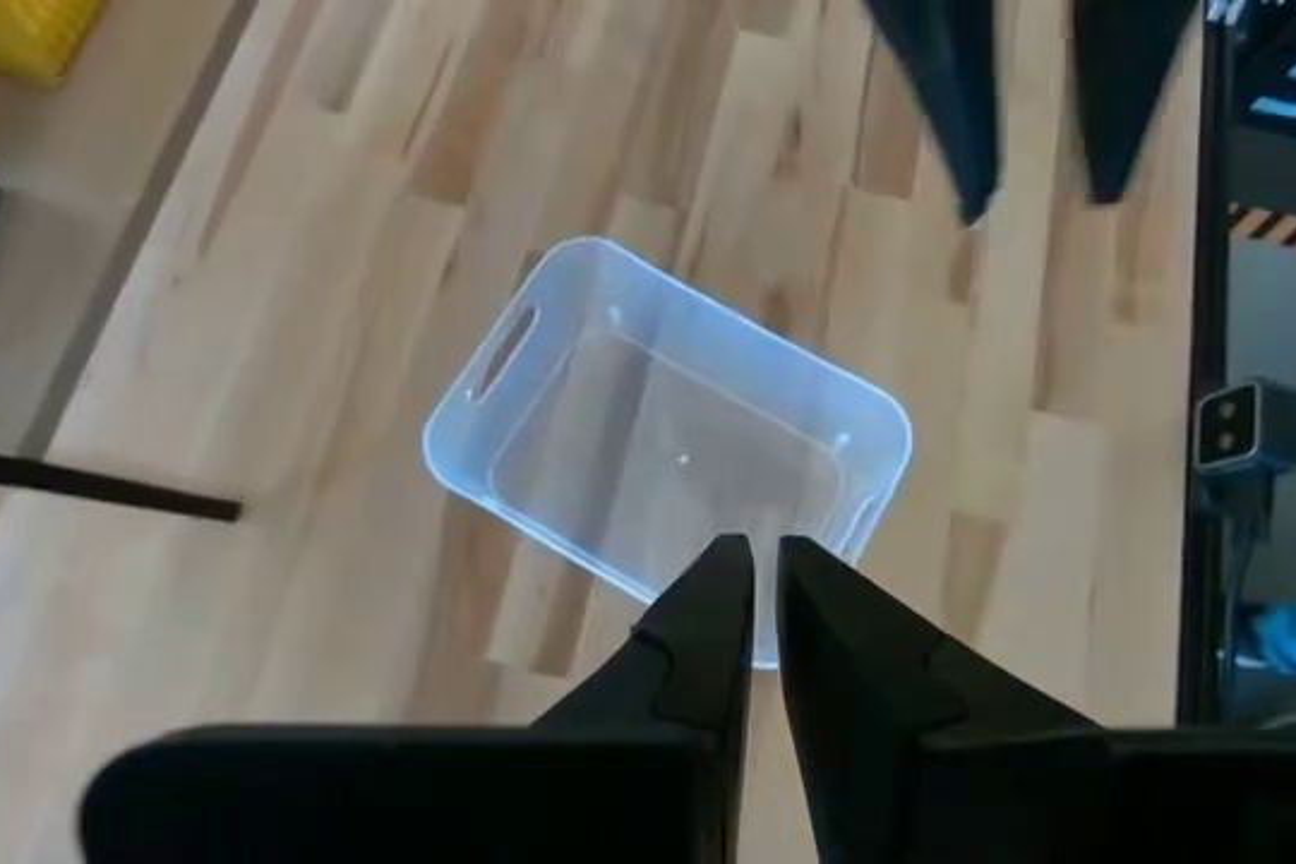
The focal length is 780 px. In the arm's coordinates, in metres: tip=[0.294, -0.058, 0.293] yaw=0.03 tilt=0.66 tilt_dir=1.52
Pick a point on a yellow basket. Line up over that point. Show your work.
Yellow basket: pixel (6, 46)
Where the gripper would land: (693, 658)
Gap right in the image ≈ -0.267 m
Gap up in the image ≈ 0.216 m
Image right, in the arm's axes = (cos(yaw), sin(yaw)) = (cos(0.03), sin(0.03)) = (1.000, 0.030)
Image up, in the arm's axes = (-sin(yaw), cos(yaw)) = (-0.030, 1.000)
Move = gap right · image right + gap up · image up = -0.267 · (1.000, 0.030) + 0.216 · (-0.030, 1.000) = (-0.273, 0.208) m
New position = tip + move = (0.294, -0.058) + (-0.273, 0.208) = (0.021, 0.150) m
Distance to move = √((-0.273)² + 0.208²) = 0.343 m
Lined up already (within 0.02 m)? 0.343 ≥ 0.02, so no
